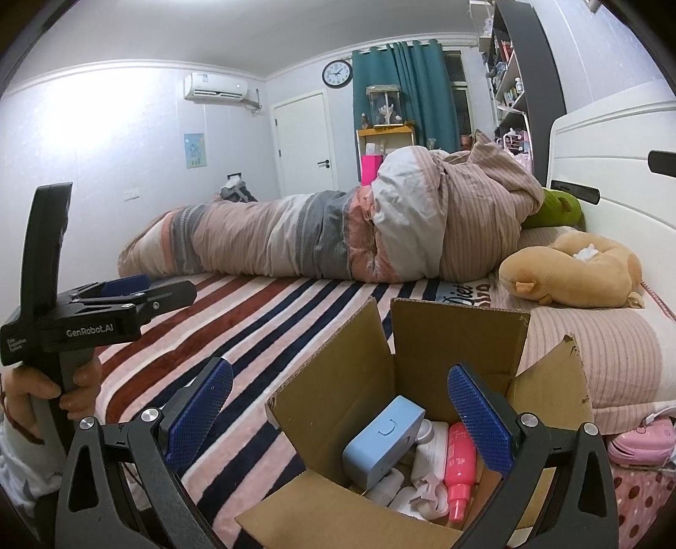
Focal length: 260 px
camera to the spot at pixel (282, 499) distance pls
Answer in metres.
Approximately 0.126 metres
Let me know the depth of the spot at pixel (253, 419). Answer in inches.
Approximately 12.6 inches
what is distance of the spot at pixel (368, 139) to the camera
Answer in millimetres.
Approximately 2600 millimetres
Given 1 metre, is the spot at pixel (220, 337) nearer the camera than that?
Yep
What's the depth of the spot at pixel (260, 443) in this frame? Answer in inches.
Approximately 11.1 inches
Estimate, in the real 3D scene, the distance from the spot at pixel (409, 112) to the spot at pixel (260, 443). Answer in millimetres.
Approximately 3082 millimetres
